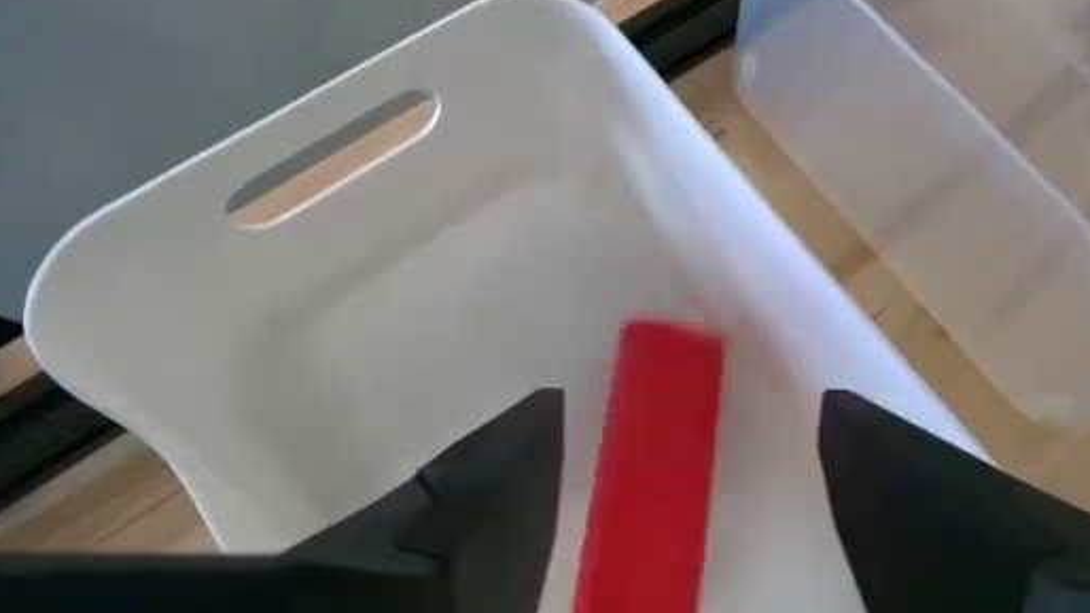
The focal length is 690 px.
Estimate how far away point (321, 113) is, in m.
0.15
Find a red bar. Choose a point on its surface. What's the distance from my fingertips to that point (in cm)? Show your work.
Where the fingertips would meet: at (704, 425), depth ≈ 11.0 cm
Red bar: at (647, 491), depth ≈ 18.6 cm
Forward = object depth − fingertip depth = 18.6 − 11.0 = 7.6 cm
Right of the fingertips ≈ -0.8 cm
Down from the fingertips ≈ 3.1 cm
Straight-line distance = √(forward² + right² + down²) = √(7.6² + (-0.8)² + 3.1²) = 8.2 cm
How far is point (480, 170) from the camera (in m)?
0.21
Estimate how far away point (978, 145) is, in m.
0.16
